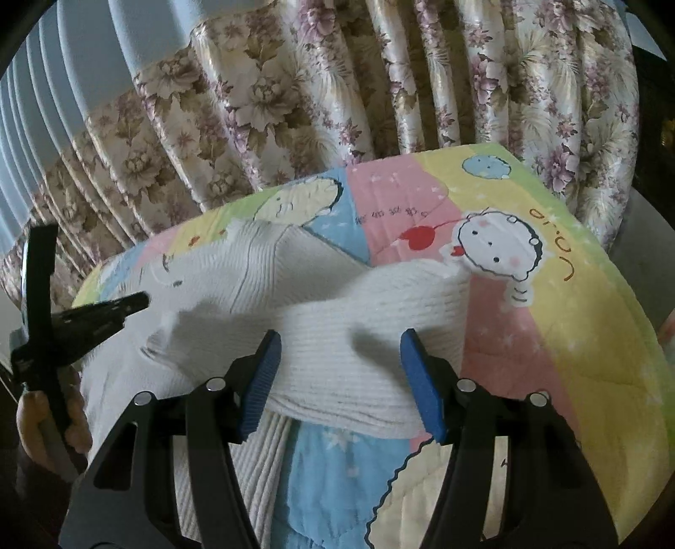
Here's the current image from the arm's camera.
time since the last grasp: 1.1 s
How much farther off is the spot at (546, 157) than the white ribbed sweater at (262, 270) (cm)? Estimated 15.9 centimetres.
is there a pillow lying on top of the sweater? no, there's no pillow on top of it.
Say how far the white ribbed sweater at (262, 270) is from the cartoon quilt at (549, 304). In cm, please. The distance is about 27.9 centimetres.
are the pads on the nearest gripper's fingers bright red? no, those pads are blue.
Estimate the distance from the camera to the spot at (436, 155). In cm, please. The depth is 38.9 centimetres.
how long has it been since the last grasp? it's been 1.1 s since the last grasp.
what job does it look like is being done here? folding a piece of clothing
